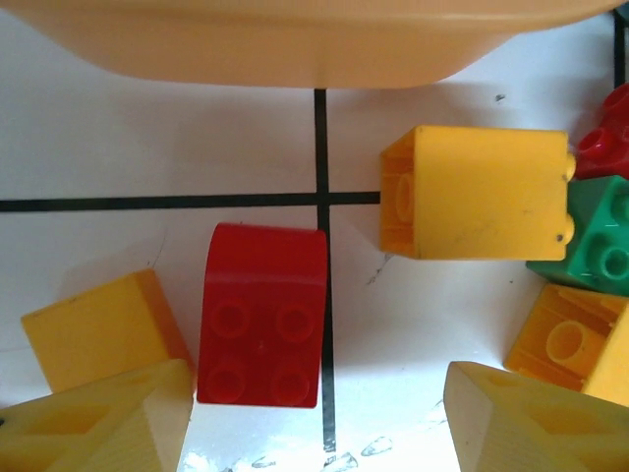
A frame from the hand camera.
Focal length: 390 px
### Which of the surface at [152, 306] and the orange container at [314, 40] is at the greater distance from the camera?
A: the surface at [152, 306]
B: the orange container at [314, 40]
A

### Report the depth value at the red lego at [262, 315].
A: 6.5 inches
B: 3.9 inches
B

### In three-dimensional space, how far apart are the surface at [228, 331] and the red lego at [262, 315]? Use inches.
0.4 inches.

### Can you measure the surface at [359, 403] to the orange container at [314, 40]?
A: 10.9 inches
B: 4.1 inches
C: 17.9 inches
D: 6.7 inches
B

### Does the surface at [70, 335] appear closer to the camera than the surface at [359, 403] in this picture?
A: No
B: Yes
B

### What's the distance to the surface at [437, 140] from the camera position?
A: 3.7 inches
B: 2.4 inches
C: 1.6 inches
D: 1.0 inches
A

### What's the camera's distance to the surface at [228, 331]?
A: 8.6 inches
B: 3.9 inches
B

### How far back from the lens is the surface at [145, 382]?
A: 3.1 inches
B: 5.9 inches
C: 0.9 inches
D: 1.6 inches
A

